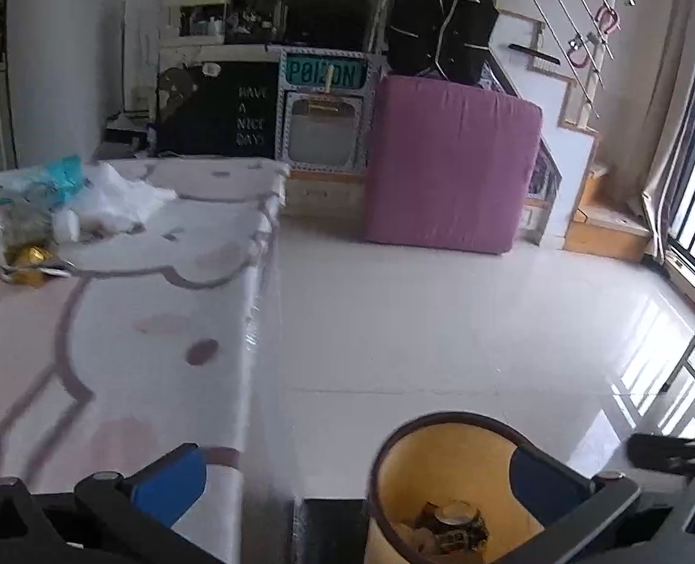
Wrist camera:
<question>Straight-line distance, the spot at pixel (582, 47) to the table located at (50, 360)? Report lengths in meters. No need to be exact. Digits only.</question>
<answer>2.3</answer>
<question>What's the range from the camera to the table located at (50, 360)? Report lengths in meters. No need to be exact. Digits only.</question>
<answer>0.3</answer>
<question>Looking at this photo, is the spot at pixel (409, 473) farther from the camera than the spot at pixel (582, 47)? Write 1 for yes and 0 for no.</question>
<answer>0</answer>
